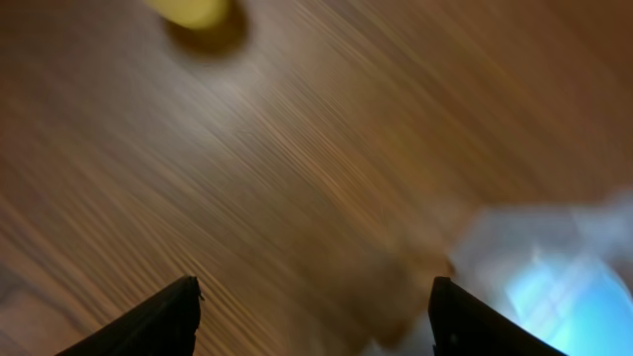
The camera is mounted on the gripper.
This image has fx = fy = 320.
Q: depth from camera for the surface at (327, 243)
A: approximately 29.0cm
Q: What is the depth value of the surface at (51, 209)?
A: approximately 26.8cm
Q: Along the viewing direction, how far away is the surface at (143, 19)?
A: approximately 27.2cm
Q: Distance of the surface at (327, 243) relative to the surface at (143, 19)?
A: approximately 25.2cm
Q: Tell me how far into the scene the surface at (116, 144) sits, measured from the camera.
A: approximately 27.2cm
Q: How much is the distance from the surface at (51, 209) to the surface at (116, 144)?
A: approximately 7.6cm
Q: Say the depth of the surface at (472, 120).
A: approximately 30.1cm
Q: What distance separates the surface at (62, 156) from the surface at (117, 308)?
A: approximately 13.7cm
